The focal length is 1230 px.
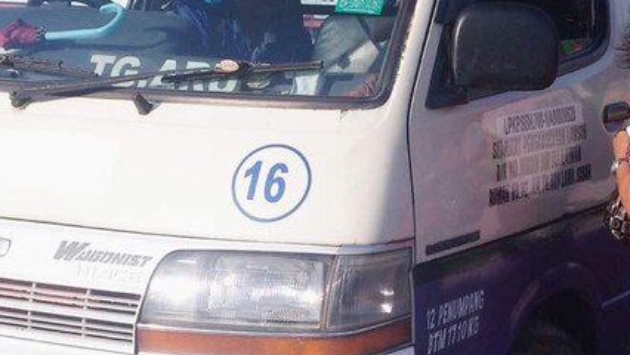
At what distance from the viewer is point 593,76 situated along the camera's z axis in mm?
3753

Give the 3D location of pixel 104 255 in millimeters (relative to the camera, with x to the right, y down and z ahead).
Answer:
(-487, 180, 2924)

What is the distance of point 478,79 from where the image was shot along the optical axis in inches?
121

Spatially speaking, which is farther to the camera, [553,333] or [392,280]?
[553,333]

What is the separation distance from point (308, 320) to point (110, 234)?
53 cm

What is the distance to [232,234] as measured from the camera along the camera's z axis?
286 cm

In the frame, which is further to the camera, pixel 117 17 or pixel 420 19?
pixel 117 17

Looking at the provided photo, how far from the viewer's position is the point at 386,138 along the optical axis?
9.59 feet

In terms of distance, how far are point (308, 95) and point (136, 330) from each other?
710 mm

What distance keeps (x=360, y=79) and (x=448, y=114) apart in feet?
0.80

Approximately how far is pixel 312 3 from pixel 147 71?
1.61 feet

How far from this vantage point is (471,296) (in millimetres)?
3113

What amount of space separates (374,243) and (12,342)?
0.89 metres

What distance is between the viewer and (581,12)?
12.8 ft

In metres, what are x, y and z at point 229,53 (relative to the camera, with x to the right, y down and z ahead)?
(-0.23, -0.34, 3.38)

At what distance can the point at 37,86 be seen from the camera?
3.30 m

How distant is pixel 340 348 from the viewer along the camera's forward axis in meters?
2.77

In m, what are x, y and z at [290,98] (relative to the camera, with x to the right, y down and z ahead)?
(-0.06, -0.20, 3.06)

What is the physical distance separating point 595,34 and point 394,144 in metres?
1.24

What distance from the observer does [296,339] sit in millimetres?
2780
